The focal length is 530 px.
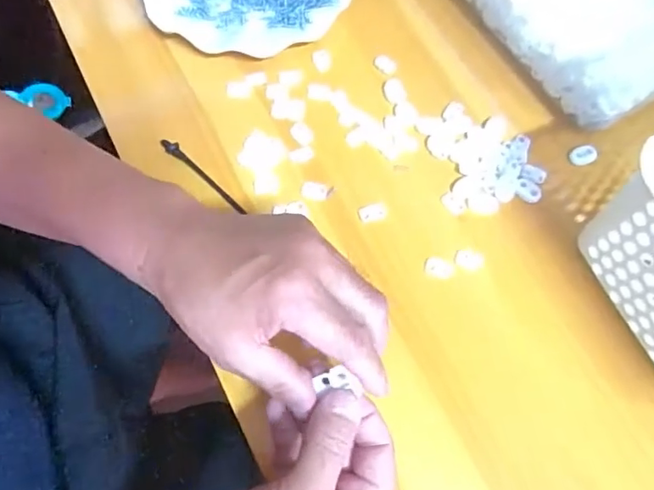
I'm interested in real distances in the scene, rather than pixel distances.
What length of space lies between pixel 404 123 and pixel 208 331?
10.04 inches

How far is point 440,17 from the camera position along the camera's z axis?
0.526m

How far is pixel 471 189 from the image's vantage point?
1.364 ft

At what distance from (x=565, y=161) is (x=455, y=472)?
261mm

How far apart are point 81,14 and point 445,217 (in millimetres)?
361

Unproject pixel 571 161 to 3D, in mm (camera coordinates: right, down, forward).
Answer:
(199, -68, 437)

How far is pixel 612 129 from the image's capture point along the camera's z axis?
44.9cm

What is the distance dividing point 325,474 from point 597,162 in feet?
1.116

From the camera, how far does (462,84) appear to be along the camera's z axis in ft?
1.675

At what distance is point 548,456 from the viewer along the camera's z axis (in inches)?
13.64

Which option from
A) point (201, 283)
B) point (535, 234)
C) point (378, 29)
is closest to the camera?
point (201, 283)

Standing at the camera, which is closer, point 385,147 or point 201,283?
point 201,283

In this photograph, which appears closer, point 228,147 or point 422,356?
point 422,356

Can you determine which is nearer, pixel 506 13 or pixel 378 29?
pixel 506 13

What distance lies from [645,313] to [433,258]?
13.9 centimetres

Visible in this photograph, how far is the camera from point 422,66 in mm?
518

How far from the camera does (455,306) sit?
14.91 inches

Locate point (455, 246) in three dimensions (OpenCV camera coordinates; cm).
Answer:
(9.5, 0.1, 39.5)

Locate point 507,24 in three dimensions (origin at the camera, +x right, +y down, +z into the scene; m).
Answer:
(0.149, -0.183, 0.443)

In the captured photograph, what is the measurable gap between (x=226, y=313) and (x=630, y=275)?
0.265 m

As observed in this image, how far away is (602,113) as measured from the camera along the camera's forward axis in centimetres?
40.7

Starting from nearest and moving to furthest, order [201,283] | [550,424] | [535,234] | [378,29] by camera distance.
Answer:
1. [201,283]
2. [550,424]
3. [535,234]
4. [378,29]

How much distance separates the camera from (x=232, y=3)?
467mm
